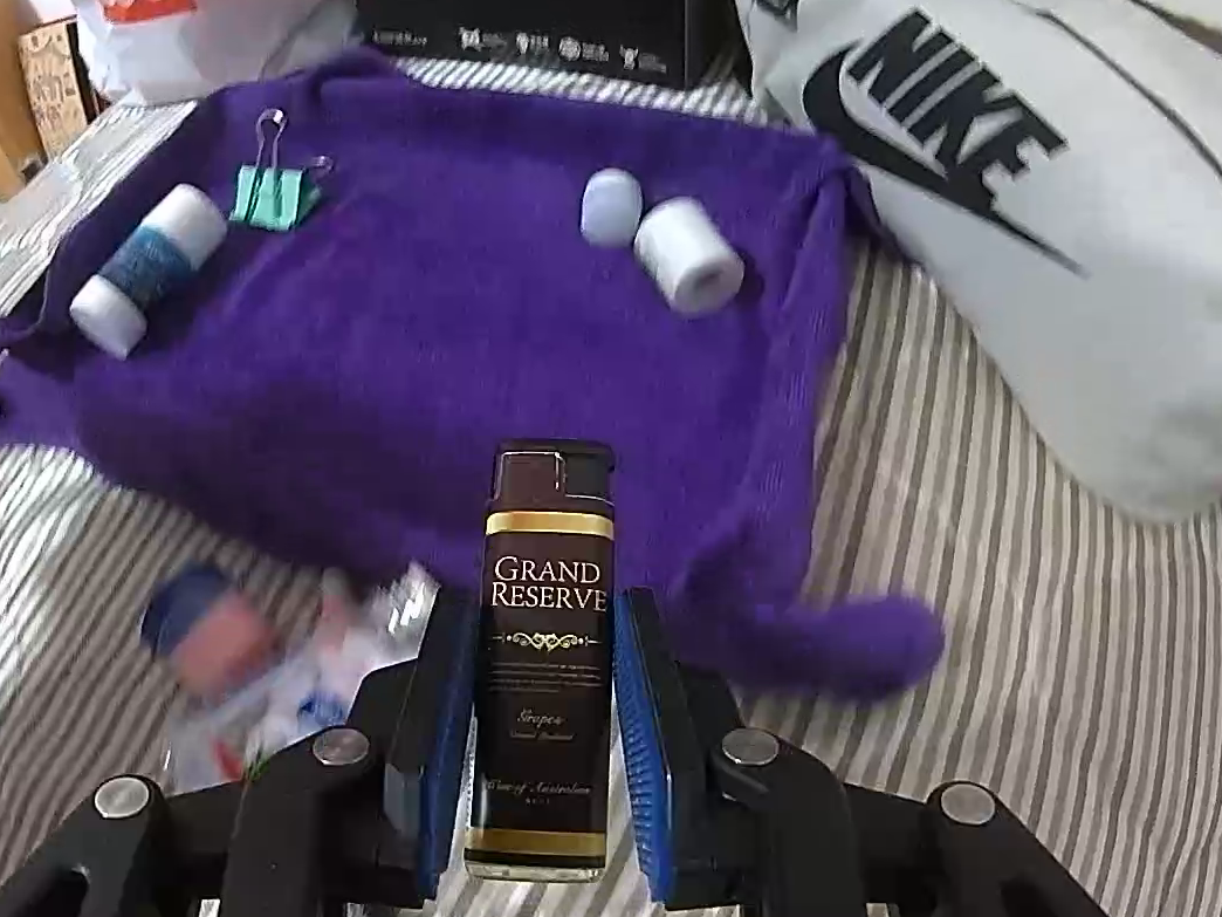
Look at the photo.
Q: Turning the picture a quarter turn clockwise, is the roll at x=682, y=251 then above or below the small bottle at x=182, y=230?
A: below
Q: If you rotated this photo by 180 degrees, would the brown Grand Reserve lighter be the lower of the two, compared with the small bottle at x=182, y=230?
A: no
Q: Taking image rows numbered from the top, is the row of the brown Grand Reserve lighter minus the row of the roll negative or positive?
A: positive
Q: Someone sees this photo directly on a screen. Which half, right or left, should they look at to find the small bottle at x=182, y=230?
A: left
